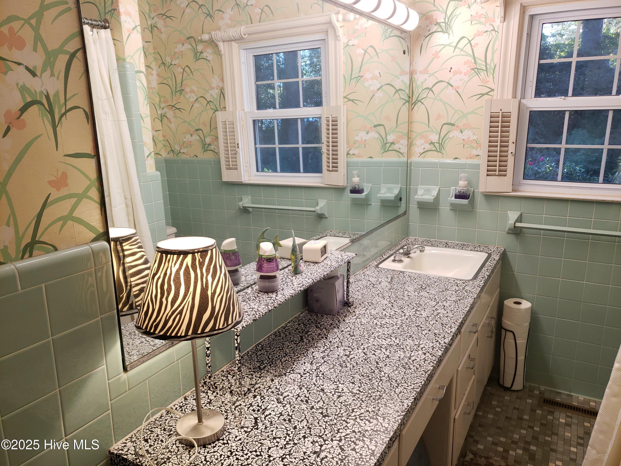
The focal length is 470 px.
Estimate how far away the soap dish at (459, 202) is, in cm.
258.9
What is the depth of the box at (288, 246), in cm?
167.6
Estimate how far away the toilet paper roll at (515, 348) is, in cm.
257.5
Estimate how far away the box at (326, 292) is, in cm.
175.2
